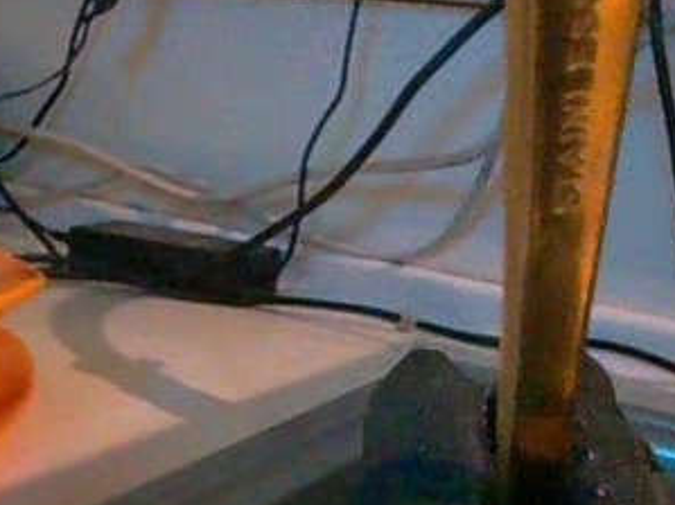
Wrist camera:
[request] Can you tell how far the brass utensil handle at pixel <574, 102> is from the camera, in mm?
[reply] Depth: 59 mm.
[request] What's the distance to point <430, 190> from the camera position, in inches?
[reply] It's about 23.1 in away.
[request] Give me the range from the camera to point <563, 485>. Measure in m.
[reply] It's roughly 0.070 m from the lens.
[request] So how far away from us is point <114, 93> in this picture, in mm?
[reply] The camera is 696 mm from point <114, 93>.
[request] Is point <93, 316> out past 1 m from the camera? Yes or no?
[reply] no
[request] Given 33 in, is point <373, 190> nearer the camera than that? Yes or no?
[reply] yes
